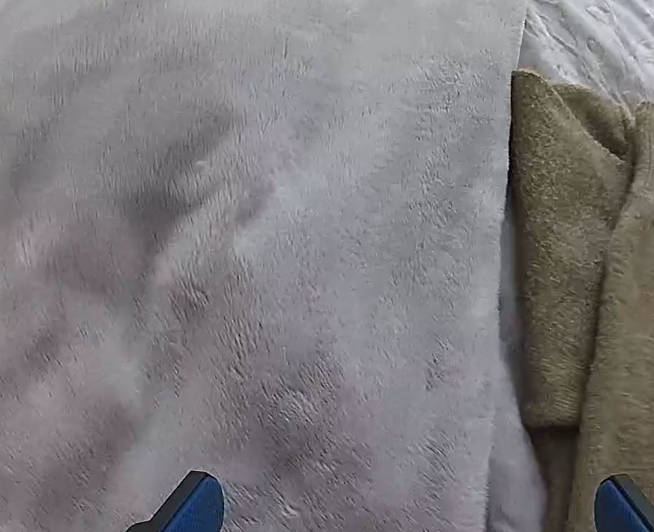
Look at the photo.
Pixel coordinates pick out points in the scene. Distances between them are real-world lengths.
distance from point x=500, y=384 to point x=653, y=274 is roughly 10.2 centimetres
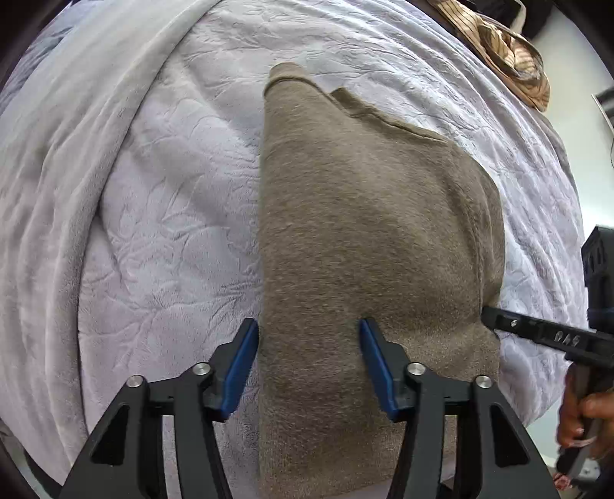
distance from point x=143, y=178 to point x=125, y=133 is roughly 6.4 centimetres
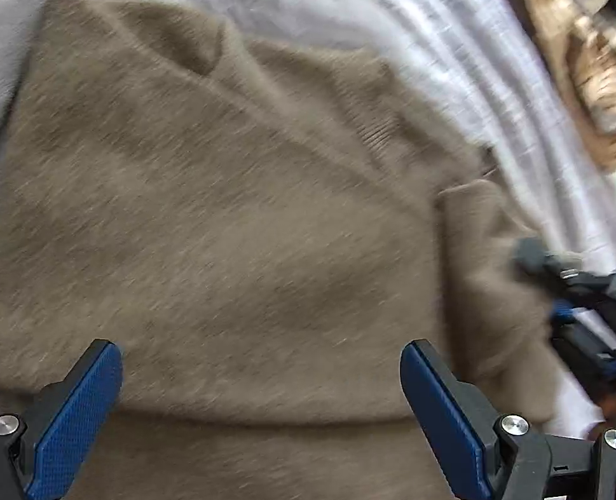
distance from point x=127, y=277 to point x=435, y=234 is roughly 20.6 centimetres
